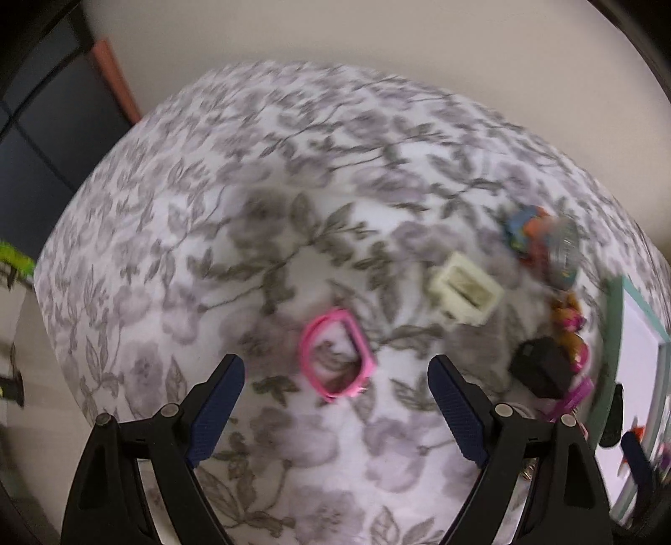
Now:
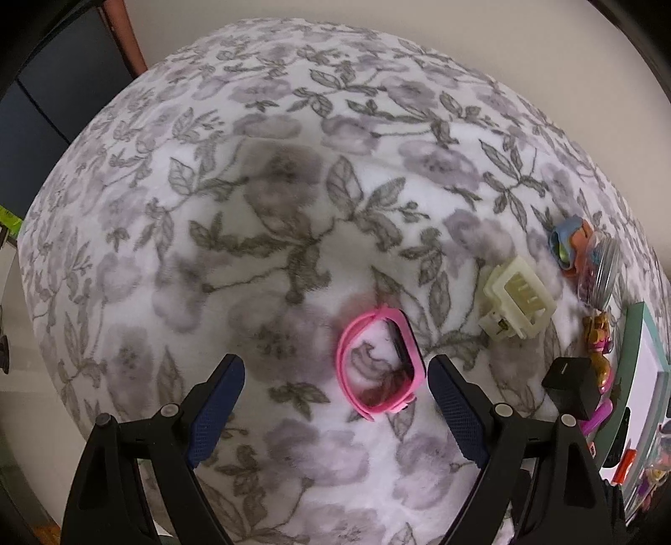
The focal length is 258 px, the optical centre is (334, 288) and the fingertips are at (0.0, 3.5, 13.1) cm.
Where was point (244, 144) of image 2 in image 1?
[225, 190]
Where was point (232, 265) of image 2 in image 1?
[221, 288]
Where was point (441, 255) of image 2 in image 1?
[389, 263]
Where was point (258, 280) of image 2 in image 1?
[241, 298]
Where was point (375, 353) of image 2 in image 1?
[334, 348]
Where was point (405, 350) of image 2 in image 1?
[357, 344]
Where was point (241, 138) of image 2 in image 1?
[222, 185]
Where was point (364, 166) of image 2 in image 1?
[320, 198]
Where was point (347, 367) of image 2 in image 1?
[311, 361]
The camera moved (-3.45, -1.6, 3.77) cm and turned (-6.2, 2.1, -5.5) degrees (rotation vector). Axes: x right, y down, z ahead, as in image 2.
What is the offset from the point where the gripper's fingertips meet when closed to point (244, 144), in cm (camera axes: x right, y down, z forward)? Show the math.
Same point in image 1: (225, 190)
Lens distortion: noticeable, but triangulation still works here
Corrected for the turn = (225, 190) rotated by (6.2, -2.1, 5.5) degrees = (220, 143)
Parallax in x = 220 - 244 = -24 px
Pixels from centre = 220 - 334 = -114 px
Depth = (focal length * move right - pixels from centre * move ahead) / parallax = (258 * (-3.45) - (-114) * 3.77) / (-24) = (-890.1 - (-429.78)) / (-24) = -460.32 / (-24) = 19.2 cm
Right of the camera: about -8.0 cm
Down from the camera: about -12.7 cm
From the fingertips = (right, down, depth) - fingertips = (-8.0, -12.7, 19.2) - (0.0, 3.5, 13.1) = (-8.0, -16.2, 6.1) cm
Between the fingers? no
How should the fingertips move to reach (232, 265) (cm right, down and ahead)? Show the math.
Same point in image 1: (221, 288)
Lens distortion: too large to triangulate
Estimated depth: about 16.4 cm
Right of the camera: about -6.8 cm
Down from the camera: about -1.5 cm
From the fingertips = (right, down, depth) - fingertips = (-6.8, -1.5, 16.4) - (0.0, 3.5, 13.1) = (-6.8, -5.0, 3.3) cm
Between the fingers? no
